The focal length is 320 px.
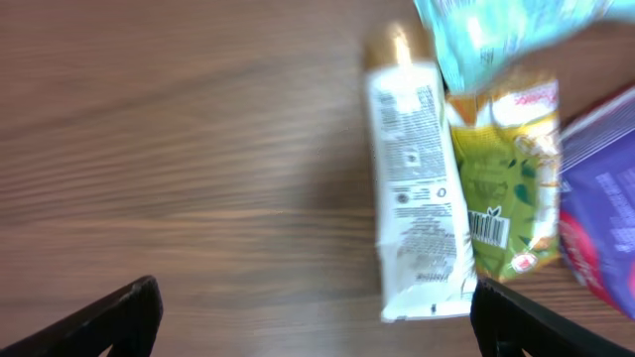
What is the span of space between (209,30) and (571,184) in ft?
0.890

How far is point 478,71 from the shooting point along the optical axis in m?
0.197

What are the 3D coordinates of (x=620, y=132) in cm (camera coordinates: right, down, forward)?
(18.3, -2.6, 19.0)

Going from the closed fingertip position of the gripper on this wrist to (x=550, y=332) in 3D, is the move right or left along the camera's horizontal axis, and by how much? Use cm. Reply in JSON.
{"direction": "right", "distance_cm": 4.8}

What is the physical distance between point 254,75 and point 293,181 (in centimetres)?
8.9

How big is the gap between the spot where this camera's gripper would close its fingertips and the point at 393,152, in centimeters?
13.7

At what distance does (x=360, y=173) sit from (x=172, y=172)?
157 millimetres

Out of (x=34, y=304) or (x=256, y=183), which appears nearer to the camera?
(x=256, y=183)

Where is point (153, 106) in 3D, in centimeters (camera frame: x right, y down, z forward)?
(-13.3, -5.8, 26.3)

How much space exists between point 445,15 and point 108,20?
0.257 m

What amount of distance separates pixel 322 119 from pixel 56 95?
22.7 cm

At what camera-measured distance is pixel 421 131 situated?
20.2 cm

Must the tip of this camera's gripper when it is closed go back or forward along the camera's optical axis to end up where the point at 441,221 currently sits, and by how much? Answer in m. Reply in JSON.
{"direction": "forward", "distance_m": 0.121}

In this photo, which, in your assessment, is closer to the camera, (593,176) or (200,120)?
(593,176)

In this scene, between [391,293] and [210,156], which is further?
[210,156]

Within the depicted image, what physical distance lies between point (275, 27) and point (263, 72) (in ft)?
0.116

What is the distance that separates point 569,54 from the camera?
229 mm

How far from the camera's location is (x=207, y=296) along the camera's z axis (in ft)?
0.935

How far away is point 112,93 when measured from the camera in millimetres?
265

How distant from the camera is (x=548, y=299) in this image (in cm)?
25.7

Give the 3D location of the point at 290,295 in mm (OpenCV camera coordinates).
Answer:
(-21, 102, 277)

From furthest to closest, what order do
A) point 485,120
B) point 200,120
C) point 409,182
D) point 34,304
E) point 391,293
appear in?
point 34,304 > point 200,120 > point 391,293 > point 409,182 > point 485,120

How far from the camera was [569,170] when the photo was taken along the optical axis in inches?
7.60

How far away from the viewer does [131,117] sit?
26.6 cm

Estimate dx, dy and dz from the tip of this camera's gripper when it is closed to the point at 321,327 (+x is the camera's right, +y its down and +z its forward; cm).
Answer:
(0.7, 9.7, 18.5)

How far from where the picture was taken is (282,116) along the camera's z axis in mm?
255

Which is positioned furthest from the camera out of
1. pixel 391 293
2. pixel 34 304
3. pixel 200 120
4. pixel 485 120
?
pixel 34 304
